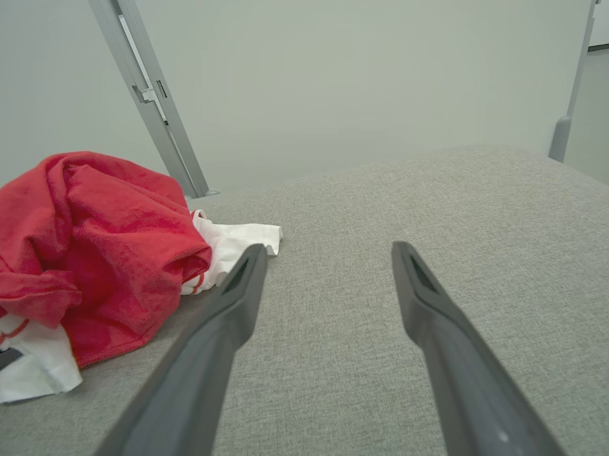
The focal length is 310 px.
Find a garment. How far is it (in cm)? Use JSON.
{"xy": [83, 247], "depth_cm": 20.0}
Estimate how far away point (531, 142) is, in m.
0.810
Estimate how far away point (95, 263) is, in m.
0.204
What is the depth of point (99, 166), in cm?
21.9
